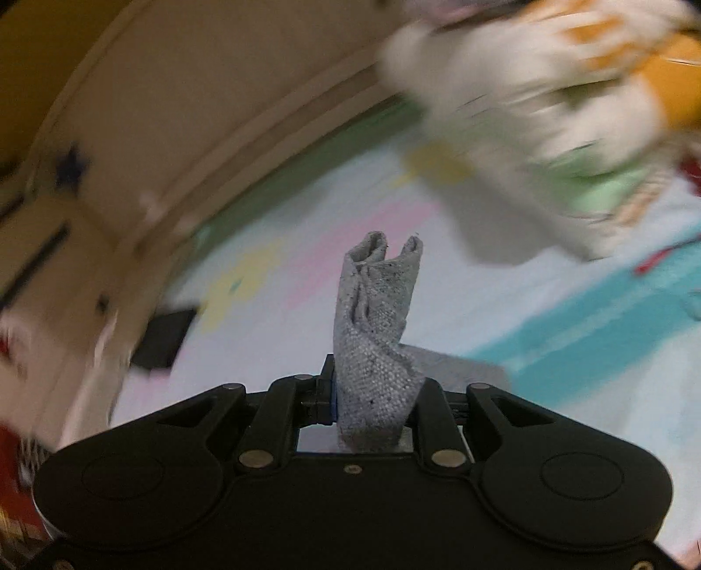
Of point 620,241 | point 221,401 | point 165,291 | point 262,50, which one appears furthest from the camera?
point 165,291

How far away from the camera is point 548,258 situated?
1.011 feet

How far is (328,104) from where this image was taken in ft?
3.45

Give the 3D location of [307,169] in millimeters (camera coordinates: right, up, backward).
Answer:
(-165, 427, -1074)

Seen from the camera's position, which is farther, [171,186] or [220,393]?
[171,186]

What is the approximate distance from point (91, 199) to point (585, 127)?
185.9cm

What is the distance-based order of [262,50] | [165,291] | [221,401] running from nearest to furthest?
[221,401], [262,50], [165,291]

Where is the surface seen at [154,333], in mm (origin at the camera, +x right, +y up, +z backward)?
(-573, -117, -806)

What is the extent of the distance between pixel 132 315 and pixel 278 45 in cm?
113.8

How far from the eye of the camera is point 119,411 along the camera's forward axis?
2.348ft

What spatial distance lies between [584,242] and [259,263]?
667 millimetres

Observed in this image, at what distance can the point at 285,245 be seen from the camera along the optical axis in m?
0.74

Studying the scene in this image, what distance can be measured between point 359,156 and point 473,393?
0.89m

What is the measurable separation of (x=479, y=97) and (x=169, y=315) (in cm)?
90.2

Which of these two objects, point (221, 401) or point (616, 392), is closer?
point (221, 401)

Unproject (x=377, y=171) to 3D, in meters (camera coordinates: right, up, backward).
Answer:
(0.052, 0.283, -0.731)

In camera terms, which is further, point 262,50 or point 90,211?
point 90,211

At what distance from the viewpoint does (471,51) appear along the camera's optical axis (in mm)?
200

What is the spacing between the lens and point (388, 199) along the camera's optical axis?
0.60 metres

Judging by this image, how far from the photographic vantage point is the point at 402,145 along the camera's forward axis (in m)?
0.76

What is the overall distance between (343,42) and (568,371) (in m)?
1.21

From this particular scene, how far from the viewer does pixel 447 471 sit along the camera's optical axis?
5.4cm

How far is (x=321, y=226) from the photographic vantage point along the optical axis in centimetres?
69.3
